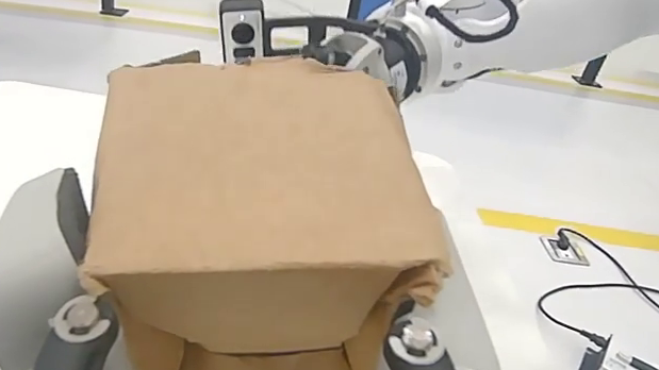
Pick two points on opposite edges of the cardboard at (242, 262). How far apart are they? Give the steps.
Real size ≈ 6.9 cm
Edges: (82, 268), (446, 256)
Size in the image = sqrt((446 - 82)^2 + (268 - 256)^2) = 364 px
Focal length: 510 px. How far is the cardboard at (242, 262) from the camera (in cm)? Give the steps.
Depth = focal length * real size / size in the image = 510 * 6.9 / 364 = 9.7 cm
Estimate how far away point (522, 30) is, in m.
0.367
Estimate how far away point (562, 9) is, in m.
0.360
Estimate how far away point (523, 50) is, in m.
0.383
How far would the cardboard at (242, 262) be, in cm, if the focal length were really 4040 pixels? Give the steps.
Depth = focal length * real size / size in the image = 4040 * 6.9 / 364 = 76.6 cm
